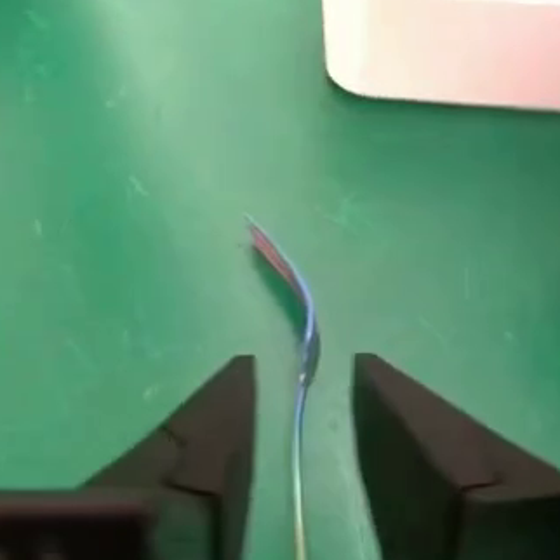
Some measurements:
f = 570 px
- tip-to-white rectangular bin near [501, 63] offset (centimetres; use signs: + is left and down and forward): (-9.6, -6.0, 15.4)
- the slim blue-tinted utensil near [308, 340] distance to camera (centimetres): 20.7
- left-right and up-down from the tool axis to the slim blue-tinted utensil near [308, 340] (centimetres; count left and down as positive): (-1.3, 3.6)
